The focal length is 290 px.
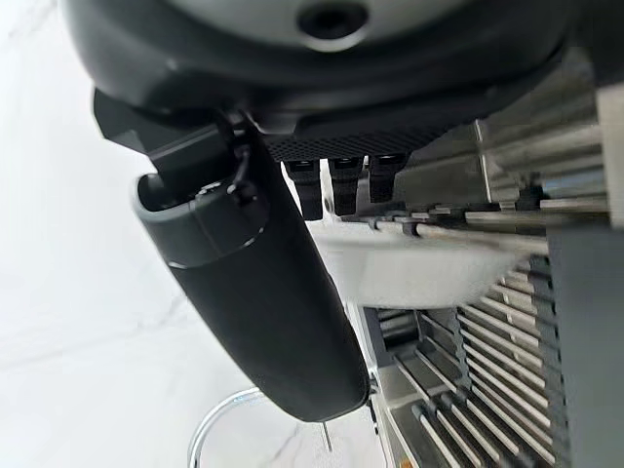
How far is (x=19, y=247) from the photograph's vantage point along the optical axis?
17.52 inches

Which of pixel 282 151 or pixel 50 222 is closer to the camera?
pixel 282 151

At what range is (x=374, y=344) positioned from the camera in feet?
1.14

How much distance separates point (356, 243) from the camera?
0.12 metres

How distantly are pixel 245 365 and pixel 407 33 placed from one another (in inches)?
2.87

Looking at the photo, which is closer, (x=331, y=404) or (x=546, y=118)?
(x=331, y=404)

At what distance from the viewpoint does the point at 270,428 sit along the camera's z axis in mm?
497

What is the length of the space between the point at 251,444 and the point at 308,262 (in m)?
0.56

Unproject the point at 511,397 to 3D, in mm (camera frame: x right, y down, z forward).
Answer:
(153, 117, 223)

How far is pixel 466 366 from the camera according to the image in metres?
0.28

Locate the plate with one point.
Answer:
(419, 274)

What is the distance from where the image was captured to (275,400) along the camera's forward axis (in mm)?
77

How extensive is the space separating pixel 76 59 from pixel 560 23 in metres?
0.60

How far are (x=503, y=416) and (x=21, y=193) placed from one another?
0.66 metres

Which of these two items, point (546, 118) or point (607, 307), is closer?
point (607, 307)

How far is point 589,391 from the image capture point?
7.3cm

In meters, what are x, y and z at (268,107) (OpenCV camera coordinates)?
(-0.008, -0.025, 0.054)

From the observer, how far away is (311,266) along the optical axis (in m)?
0.07
